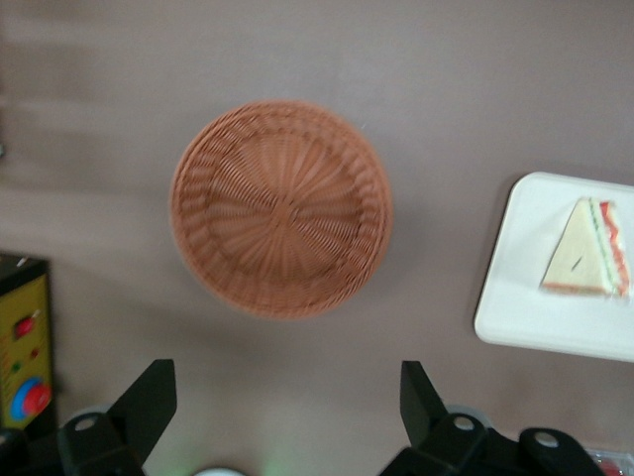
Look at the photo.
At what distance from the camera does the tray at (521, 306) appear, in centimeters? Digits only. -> 59
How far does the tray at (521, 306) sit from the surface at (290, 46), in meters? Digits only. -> 0.51
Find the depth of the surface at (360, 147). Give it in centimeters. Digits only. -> 48
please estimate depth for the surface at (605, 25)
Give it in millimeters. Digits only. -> 489
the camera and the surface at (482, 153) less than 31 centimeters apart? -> no
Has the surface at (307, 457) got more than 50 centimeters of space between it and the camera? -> yes
